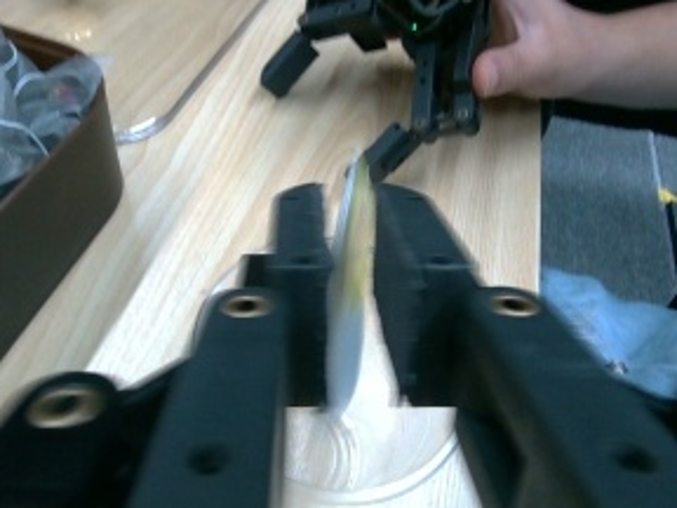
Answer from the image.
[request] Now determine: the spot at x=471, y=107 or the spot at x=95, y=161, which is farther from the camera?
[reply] the spot at x=471, y=107
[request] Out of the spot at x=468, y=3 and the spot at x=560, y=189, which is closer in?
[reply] the spot at x=468, y=3
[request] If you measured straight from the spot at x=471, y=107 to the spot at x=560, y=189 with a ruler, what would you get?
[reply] about 114.0 cm
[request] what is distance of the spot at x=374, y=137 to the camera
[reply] about 32.4 cm
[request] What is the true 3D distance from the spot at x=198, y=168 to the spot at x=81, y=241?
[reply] about 7.8 cm
